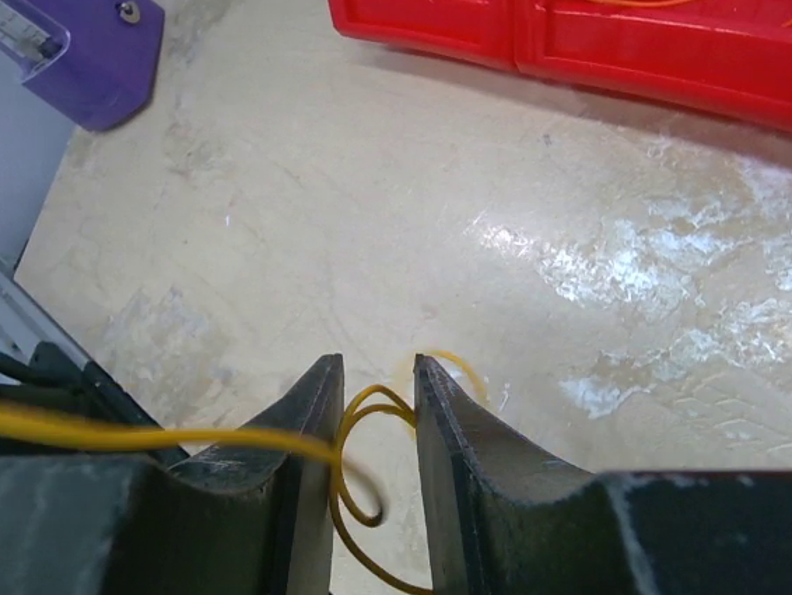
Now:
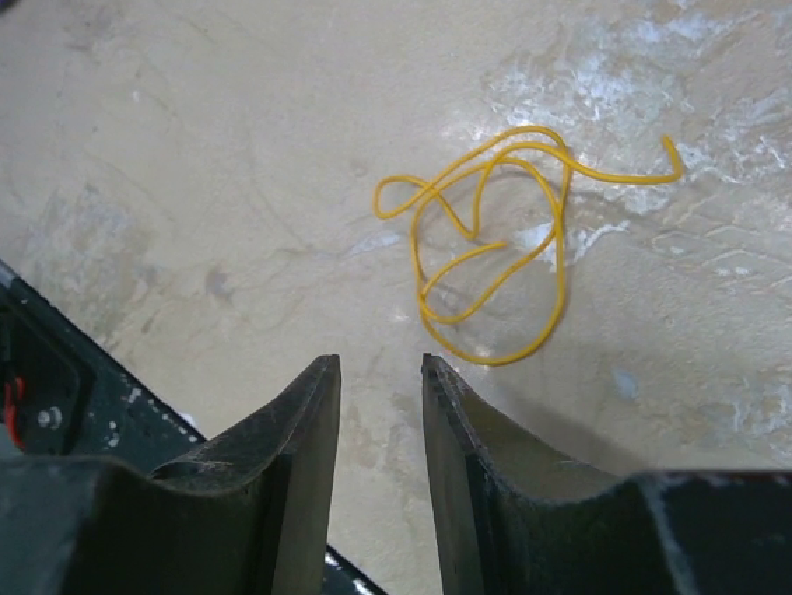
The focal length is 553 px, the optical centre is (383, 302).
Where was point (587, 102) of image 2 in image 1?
[621, 287]
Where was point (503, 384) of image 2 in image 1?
hidden
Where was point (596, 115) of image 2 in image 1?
[629, 298]
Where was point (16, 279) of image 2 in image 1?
[90, 362]
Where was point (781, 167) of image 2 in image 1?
[773, 358]
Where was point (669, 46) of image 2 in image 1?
[686, 254]
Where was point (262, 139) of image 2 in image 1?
[342, 274]
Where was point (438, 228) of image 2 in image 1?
[495, 371]
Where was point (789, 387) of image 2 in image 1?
hidden
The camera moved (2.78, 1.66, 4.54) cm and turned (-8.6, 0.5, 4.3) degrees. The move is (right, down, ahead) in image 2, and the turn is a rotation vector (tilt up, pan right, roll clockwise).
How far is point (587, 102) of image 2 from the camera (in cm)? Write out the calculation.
Match in image 1: (621, 287)
Lens distortion: small
Corrected for the turn = (621, 287) rotated by (8.6, -0.5, -4.3) degrees = (615, 185)
Parallax in y = 185 - 102 = 83 px
Pixels from centre = 185 - 302 = -117 px
Depth = (focal length * move down - pixels from centre * move ahead) / parallax = (553 * 1.66 - (-117) * 4.54) / 83 = (917.98 - (-531.18)) / 83 = 1449.16 / 83 = 17.5 cm
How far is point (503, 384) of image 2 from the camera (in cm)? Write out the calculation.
Match in image 1: hidden, so can't triangulate
Depth by eye ~ 18.2 cm
